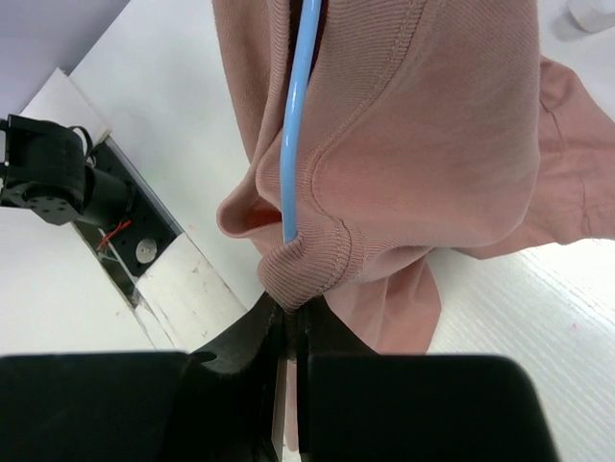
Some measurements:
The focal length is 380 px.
### Pixel (258, 438) or pixel (449, 171), which one's closer?
A) pixel (449, 171) B) pixel (258, 438)
B

### Now find how far pixel (435, 278) is from pixel (449, 171).
A) 0.105 m B) 0.053 m C) 0.208 m
C

### camera to pixel (528, 314) distance pls
A) 1.392 m B) 2.979 m C) 0.651 m D) 0.304 m
D

### Find the distance between pixel (16, 352) and the camera.
A) 0.504 m B) 1.011 m
A

### Judging by depth only, is pixel (435, 278) nearer to the viewer than pixel (43, 81)?
A) No B) Yes
B

### Give me the range from the camera to pixel (174, 67).
A) 0.285 m B) 0.907 m C) 0.509 m
C

